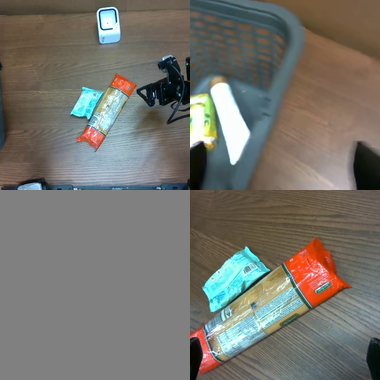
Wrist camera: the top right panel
**Question:** Which is closest to the pincers, the grey basket near (282, 41) or the yellow-green packet near (199, 119)?
**Answer:** the grey basket

